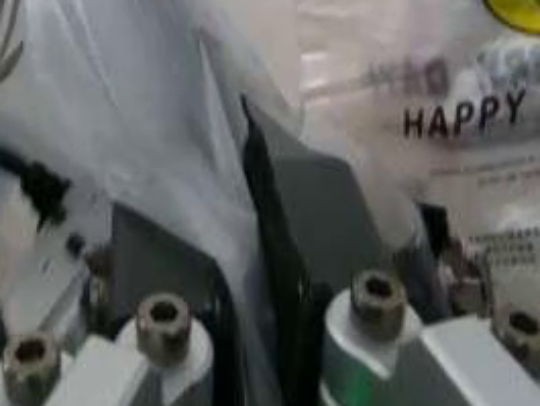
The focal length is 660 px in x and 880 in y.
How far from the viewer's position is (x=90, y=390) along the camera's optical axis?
73mm

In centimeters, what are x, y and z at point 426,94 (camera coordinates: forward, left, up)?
(42.7, -9.3, 5.0)

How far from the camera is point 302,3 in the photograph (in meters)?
0.466

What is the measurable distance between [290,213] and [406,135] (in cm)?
34.6

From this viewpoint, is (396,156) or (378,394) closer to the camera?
(378,394)

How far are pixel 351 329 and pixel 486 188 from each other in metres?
0.355

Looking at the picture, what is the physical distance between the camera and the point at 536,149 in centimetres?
41.7

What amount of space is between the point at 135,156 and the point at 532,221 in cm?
35.7

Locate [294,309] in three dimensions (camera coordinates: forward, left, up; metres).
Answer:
(0.099, -0.003, -0.011)

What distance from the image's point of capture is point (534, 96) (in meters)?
0.412

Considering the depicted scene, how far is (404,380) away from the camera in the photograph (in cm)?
8.7

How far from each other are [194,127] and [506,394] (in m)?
0.064

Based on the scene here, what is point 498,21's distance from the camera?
412 millimetres

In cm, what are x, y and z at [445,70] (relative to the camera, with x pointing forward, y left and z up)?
(42.1, -10.2, 6.0)

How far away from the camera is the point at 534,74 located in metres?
0.410

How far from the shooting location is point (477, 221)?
0.433m

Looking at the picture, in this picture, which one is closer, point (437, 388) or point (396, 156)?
point (437, 388)

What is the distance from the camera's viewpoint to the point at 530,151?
41.8 centimetres

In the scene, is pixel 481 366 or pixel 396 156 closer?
pixel 481 366

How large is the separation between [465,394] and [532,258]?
0.377 metres

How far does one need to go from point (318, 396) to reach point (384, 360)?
0.014 m
